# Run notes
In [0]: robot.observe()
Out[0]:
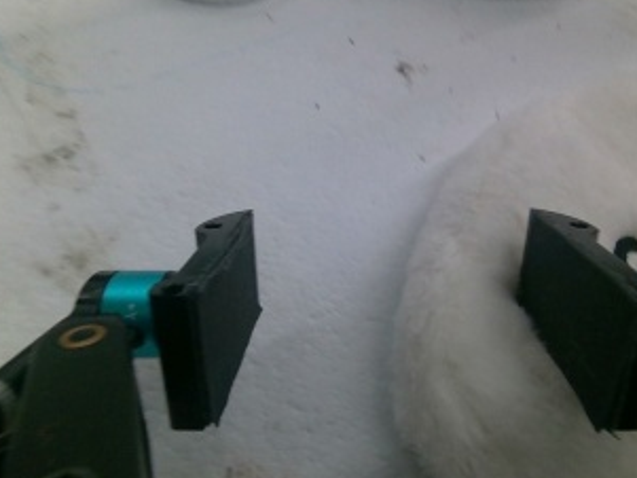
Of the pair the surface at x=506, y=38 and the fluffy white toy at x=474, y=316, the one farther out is the surface at x=506, y=38.
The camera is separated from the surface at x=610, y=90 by 16.2 cm.
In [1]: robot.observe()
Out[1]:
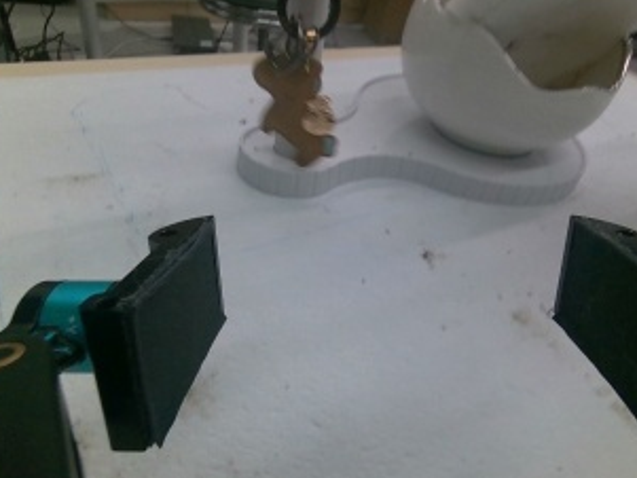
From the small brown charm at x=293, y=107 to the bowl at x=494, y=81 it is 10.8 cm.
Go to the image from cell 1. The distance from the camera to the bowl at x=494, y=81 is 23.9 cm.
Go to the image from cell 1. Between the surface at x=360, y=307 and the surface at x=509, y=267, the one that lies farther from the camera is the surface at x=509, y=267.
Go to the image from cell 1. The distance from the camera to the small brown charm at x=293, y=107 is 23.7 cm.
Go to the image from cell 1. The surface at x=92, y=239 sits 20.4 cm from the camera.
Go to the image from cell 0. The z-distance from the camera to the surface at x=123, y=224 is 12.7 cm.
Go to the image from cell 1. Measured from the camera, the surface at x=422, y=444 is 15.0 cm away.
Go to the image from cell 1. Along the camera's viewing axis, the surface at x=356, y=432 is 15.1 cm out.
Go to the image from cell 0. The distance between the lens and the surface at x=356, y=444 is 10.0 cm.
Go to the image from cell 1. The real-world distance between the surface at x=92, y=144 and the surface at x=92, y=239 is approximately 8.3 cm.
